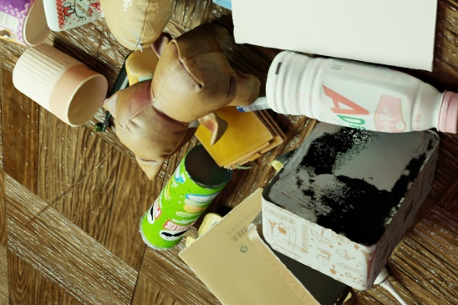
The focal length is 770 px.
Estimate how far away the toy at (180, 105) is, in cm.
89.8
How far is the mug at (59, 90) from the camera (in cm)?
109.6
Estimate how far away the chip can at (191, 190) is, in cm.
110.8
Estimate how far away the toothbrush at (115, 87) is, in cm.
108.2
